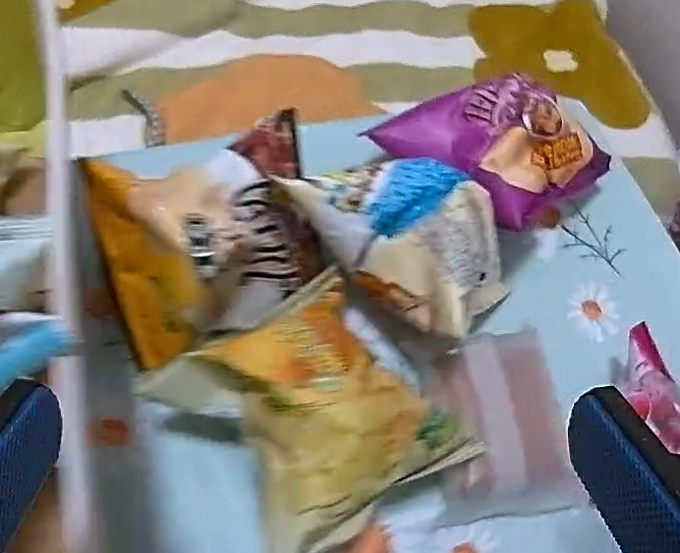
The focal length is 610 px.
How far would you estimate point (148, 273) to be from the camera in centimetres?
26.5

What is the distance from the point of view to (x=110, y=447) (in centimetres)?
26.9

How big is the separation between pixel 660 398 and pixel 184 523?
0.25m

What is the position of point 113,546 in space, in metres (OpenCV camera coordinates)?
(-0.102, 0.127, 0.245)

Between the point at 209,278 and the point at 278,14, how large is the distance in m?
0.58

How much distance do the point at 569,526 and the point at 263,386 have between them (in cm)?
18.4

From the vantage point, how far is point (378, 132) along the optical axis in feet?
1.14

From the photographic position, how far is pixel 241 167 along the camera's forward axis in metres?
0.28

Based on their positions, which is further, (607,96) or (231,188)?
(607,96)

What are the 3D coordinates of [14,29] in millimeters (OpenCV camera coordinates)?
(-179, -132, 277)

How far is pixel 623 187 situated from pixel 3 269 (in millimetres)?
404

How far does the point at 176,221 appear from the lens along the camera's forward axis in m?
0.26

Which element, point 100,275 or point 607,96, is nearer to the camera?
point 100,275

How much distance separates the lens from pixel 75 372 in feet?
0.55

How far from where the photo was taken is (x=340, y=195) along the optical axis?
0.28 meters

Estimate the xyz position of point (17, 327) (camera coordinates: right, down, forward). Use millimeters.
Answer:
(-95, 17, 161)

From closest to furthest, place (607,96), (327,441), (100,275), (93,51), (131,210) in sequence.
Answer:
(327,441)
(131,210)
(100,275)
(93,51)
(607,96)

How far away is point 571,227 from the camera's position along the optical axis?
388 millimetres

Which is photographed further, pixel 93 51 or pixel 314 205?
pixel 93 51

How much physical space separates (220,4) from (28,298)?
0.59 m

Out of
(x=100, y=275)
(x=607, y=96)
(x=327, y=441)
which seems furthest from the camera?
(x=607, y=96)

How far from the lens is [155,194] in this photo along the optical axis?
259 mm

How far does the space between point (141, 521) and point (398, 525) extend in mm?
121
